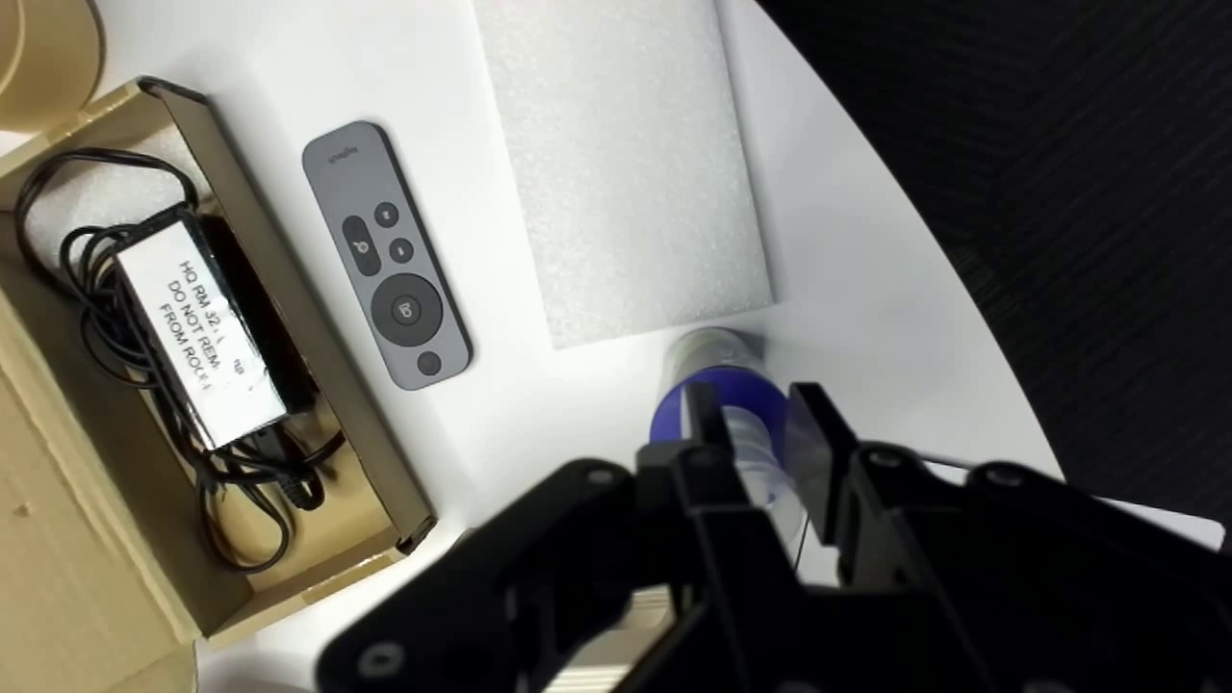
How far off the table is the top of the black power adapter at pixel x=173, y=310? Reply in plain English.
It reaches 0.053 m.
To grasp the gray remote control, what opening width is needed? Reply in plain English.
0.046 m wide.
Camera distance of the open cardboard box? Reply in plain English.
The open cardboard box sits about 0.355 m away.
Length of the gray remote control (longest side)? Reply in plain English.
0.139 m or so.
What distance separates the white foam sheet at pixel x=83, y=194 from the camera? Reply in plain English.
About 0.369 m.
